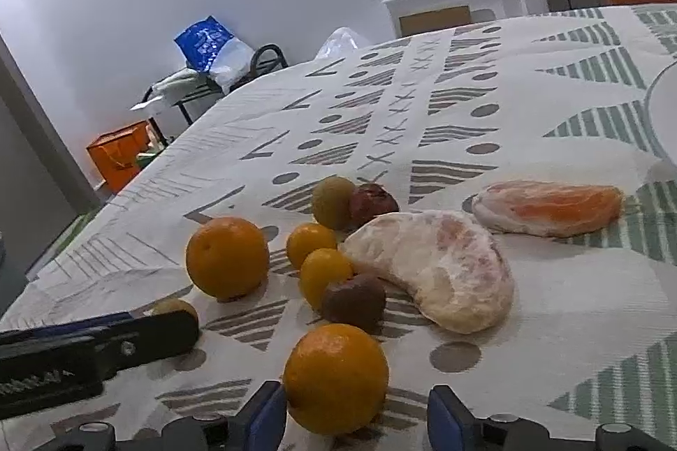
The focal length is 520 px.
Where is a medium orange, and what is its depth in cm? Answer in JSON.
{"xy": [335, 378], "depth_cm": 16.1}
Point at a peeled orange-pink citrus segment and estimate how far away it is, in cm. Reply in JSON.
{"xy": [550, 207], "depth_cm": 20.6}
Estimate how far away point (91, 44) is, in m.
2.105
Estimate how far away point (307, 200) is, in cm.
30.3
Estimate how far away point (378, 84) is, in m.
0.421
